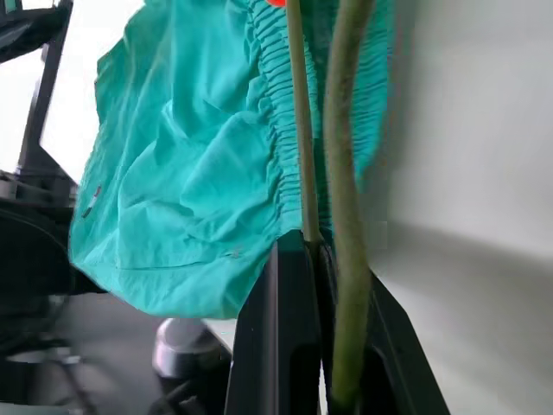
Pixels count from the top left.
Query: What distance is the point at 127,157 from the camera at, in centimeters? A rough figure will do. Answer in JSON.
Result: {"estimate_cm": 22}
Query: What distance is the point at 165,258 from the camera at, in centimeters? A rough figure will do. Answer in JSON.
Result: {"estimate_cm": 15}
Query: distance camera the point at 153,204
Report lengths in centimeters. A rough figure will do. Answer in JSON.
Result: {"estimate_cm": 17}
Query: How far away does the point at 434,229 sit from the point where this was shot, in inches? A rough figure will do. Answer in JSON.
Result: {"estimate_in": 5}
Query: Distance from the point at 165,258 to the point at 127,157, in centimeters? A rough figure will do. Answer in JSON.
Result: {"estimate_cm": 10}
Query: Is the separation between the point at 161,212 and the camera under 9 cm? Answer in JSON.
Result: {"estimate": false}
